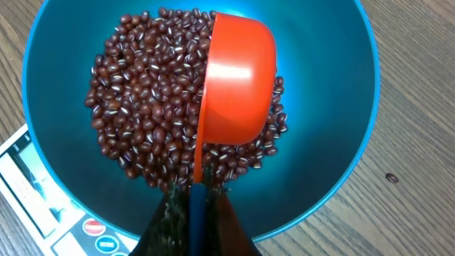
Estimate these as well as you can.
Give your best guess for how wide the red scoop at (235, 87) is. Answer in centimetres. ~2.9 cm
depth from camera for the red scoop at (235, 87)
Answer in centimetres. ~11.9 cm
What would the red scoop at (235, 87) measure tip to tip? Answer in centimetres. ~5.5 cm
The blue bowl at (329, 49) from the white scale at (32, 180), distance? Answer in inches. ~8.5 in
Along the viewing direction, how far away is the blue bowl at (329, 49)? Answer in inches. ~6.7 in
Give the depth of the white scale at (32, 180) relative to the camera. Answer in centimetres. ~21.2 cm
